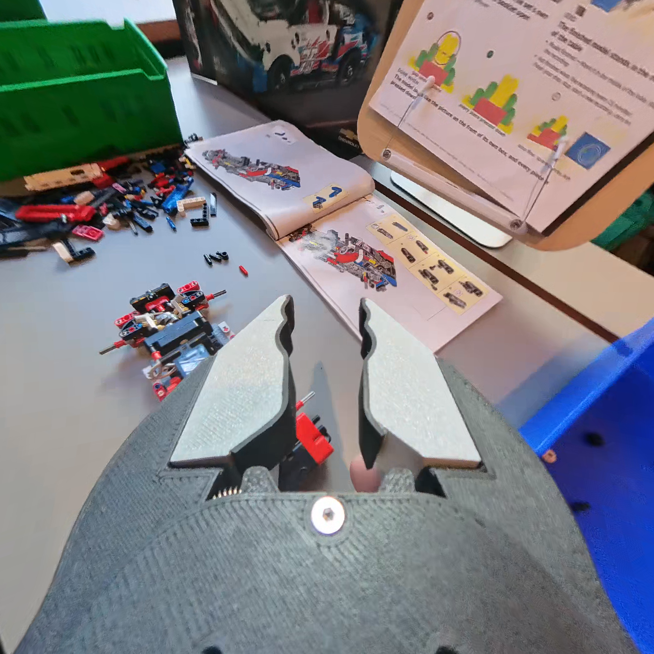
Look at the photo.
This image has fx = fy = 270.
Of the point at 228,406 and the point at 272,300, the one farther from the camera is the point at 272,300.
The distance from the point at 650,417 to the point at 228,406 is 0.441 m.
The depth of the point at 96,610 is 0.039 m.
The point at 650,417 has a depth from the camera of 0.295 m.
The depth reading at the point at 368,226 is 0.406 m.
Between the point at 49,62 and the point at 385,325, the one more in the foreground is the point at 385,325.
